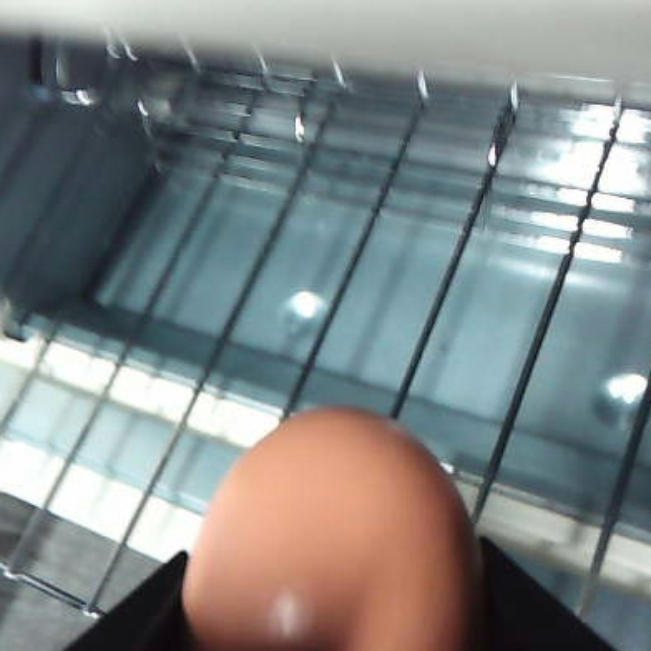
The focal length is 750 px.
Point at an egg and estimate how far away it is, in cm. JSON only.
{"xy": [334, 573], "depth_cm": 8.6}
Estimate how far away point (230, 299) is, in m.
0.24
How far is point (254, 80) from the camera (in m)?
0.23
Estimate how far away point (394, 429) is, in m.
0.11
